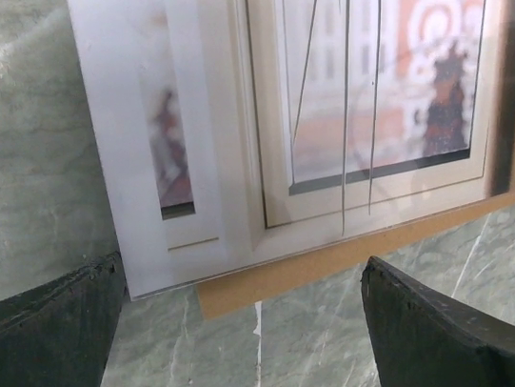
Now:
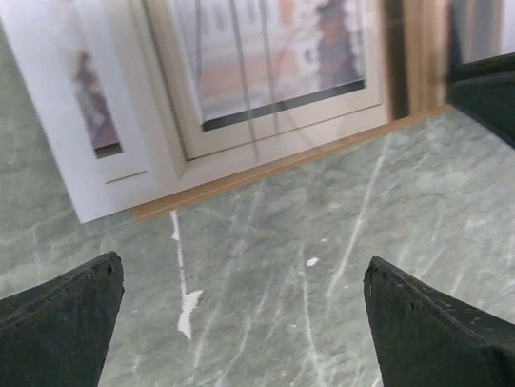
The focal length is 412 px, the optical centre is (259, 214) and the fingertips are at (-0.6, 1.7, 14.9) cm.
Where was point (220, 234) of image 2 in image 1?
[305, 327]
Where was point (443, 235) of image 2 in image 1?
out of view
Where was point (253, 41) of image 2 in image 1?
[362, 94]
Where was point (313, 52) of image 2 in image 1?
[423, 113]
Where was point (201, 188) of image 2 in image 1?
[280, 263]
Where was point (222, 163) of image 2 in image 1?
[305, 234]
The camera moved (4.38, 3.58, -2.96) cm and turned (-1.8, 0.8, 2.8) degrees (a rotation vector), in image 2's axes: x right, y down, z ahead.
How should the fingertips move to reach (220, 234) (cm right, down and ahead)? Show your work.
Match in image 1: (305, 327)
Lens distortion: small
Corrected for the turn = (305, 327) rotated by (1.8, -0.8, -2.8) degrees = (304, 311)
Shift in x = 304 - 220 = 84 px
Pixels from centre = 304 - 259 = 45 px
Depth = (focal length * move right - pixels from centre * move ahead) / shift = (412 * 4.38 - 45 * (-2.96)) / 84 = (1804.56 - (-133.2)) / 84 = 1937.76 / 84 = 23.1 cm
Right of the camera = (x - centre x) * depth / focal length = (220 - 259) * 23.1 / 412 = -2.2 cm
Down from the camera = (y - centre y) * depth / focal length = (234 - 214) * 23.1 / 412 = 1.1 cm
From the fingertips = (right, down, depth) - fingertips = (-2.2, 1.1, 23.1) - (-0.6, 1.7, 14.9) = (-1.6, -0.6, 8.2) cm
Between the fingers? no
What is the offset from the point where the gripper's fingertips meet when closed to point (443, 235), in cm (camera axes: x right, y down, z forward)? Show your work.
Match in image 1: out of view, so can't triangulate
Depth by eye ~ 31.3 cm
Right of the camera = (x - centre x) * depth / focal length = (443 - 259) * 31.3 / 412 = 14.0 cm
Down from the camera = (y - centre y) * depth / focal length = (235 - 214) * 31.3 / 412 = 1.6 cm
From the fingertips = (right, down, depth) - fingertips = (14.0, 1.6, 31.3) - (-0.6, 1.7, 14.9) = (14.6, -0.1, 16.4) cm
Between the fingers? no
